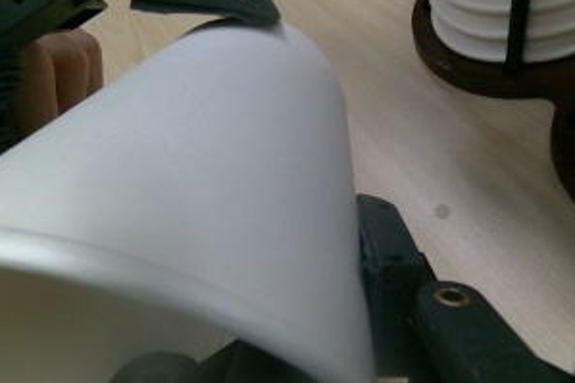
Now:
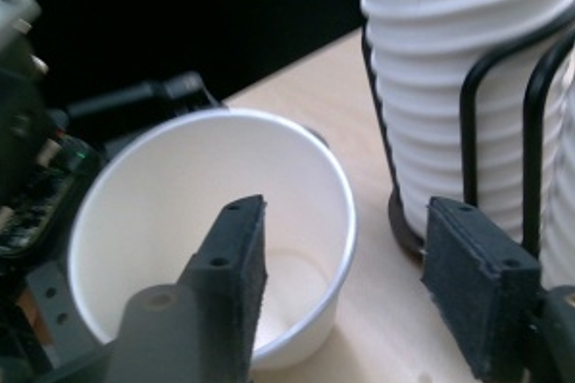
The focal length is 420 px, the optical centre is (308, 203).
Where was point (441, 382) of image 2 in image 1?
[460, 212]
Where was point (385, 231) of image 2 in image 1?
[407, 47]
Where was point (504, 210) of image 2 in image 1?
[564, 5]
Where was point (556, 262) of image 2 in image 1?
out of view
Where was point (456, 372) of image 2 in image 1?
[478, 202]
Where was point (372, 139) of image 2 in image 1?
out of view
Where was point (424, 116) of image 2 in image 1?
out of view
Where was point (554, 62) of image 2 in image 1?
out of view
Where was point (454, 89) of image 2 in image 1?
out of view
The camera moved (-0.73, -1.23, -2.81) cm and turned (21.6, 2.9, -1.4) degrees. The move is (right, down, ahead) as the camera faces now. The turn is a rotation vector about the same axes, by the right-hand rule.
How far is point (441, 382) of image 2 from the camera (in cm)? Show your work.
Match in image 1: (460, 212)
Lens distortion: small
Without the rotation = (460, 212) rotated by (-21.6, -2.9, 1.4) degrees = (446, 382)
Parallax in x = 446 - 441 = 5 px, too small to triangulate
Depth ≈ 19.4 cm
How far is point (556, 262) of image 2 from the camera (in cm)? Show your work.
Match in image 1: out of view, so can't triangulate
Depth ≈ 16.0 cm
